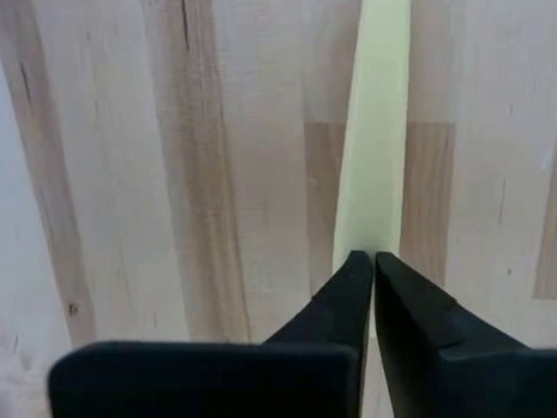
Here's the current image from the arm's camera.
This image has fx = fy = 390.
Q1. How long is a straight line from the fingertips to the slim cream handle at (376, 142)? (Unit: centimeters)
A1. 3.7 cm

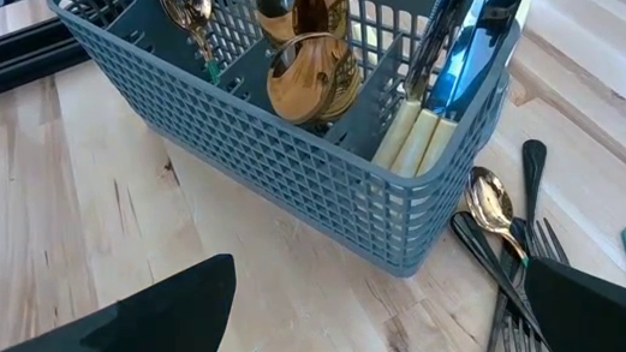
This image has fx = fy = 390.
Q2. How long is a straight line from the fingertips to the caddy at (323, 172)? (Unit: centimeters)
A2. 11.2 cm

